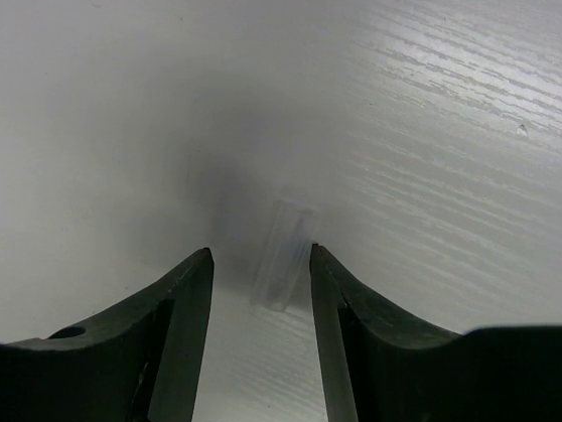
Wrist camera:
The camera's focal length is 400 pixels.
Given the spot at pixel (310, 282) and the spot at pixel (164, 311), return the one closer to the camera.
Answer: The spot at pixel (164, 311).
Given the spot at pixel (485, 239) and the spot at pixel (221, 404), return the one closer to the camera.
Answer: The spot at pixel (485, 239).
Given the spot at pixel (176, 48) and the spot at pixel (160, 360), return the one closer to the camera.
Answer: The spot at pixel (160, 360).
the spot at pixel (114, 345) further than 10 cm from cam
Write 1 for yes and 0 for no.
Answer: 0
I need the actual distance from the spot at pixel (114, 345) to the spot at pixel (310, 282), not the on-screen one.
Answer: ~9.7 cm.
